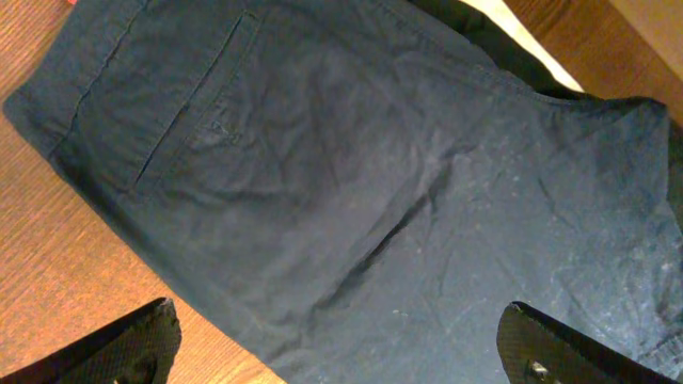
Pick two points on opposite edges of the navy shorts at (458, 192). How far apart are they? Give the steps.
True span ~ 46.1 cm
Edge pixels: (80, 192), (667, 192)
Apparent span = 667 - 80 = 587 px
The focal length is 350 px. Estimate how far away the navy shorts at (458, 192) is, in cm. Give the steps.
Depth = focal length * true span / apparent span = 350 * 46.1 / 587 = 27.5 cm
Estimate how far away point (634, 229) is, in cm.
29.2
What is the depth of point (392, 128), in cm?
25.2
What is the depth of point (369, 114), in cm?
25.0
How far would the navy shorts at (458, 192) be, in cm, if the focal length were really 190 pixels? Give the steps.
Depth = focal length * true span / apparent span = 190 * 46.1 / 587 = 14.9 cm
